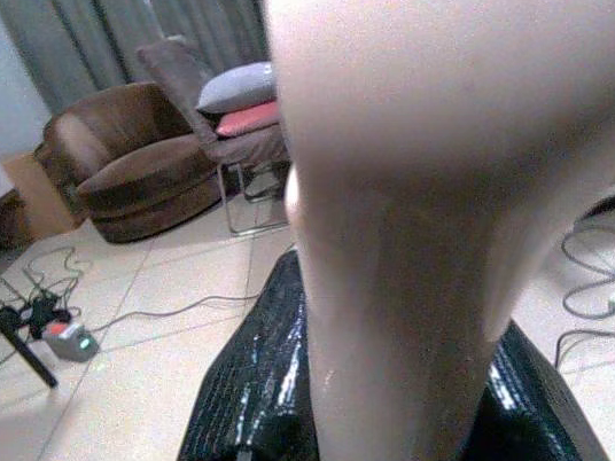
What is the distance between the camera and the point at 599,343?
3.276 feet

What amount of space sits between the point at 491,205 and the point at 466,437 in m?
0.030

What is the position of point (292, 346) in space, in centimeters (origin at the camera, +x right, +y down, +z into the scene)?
(-0.2, 1.6, 6.2)

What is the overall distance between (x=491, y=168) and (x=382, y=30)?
1.9cm

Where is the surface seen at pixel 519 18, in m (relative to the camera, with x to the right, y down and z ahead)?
(0.023, -0.023, 0.048)

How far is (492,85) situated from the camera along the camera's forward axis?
49 mm

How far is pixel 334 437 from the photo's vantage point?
6.1 centimetres

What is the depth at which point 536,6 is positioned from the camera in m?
0.048

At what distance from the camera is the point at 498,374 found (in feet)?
0.202

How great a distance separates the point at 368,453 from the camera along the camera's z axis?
59mm

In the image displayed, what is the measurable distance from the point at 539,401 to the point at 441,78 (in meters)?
0.043

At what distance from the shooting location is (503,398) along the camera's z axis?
5.9 cm

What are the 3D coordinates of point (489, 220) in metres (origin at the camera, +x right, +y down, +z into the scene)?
(0.021, -0.001, 0.052)

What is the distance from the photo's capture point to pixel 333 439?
2.40 inches

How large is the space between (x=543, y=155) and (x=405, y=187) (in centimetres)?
1.6

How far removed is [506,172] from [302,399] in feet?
0.121

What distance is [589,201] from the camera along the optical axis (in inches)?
2.37
